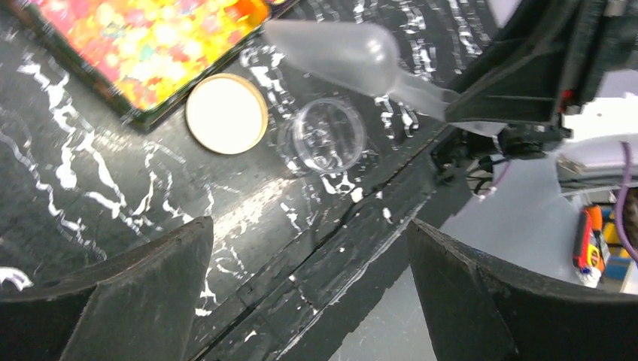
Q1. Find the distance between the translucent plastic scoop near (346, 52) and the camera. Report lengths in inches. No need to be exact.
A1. 10 in

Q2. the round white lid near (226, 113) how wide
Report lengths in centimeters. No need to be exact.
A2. 9 cm

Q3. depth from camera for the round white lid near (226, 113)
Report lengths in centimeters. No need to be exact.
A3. 35 cm

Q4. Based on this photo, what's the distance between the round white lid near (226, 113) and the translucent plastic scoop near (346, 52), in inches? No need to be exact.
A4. 6 in

